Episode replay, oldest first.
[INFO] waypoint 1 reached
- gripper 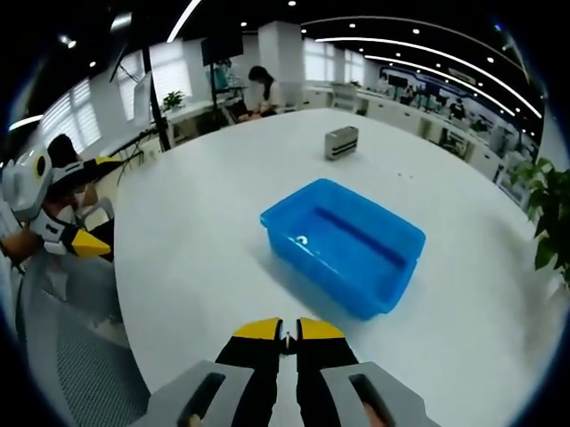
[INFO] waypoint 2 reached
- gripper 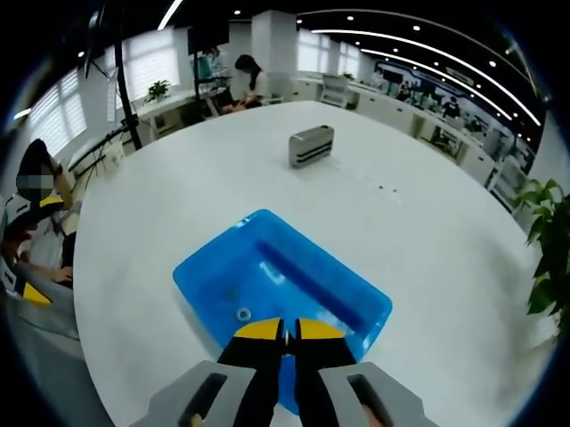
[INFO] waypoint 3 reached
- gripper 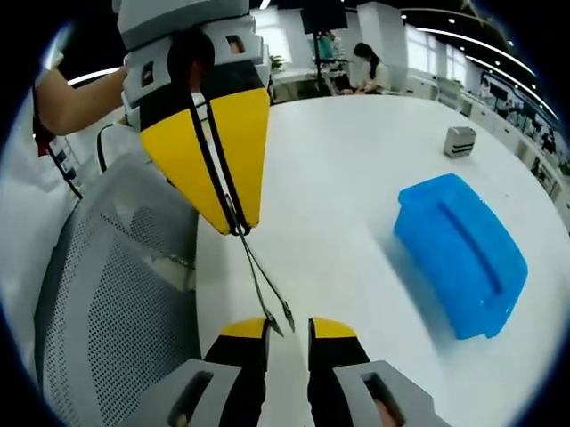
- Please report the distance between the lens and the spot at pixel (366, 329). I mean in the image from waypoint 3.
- 13.8cm
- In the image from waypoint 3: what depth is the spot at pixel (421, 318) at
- 12.9cm
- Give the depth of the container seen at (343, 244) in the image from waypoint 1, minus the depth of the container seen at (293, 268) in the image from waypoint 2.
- 3.4cm
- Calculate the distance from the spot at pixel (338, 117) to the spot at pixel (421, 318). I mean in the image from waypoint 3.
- 48.3cm
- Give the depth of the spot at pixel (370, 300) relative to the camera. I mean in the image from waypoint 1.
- 14.2cm
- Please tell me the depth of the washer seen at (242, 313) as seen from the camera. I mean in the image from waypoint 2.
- 17.9cm
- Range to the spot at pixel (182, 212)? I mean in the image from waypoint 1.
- 30.6cm
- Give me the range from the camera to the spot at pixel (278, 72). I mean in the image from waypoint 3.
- 203.1cm
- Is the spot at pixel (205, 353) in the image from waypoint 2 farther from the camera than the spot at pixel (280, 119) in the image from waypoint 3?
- no
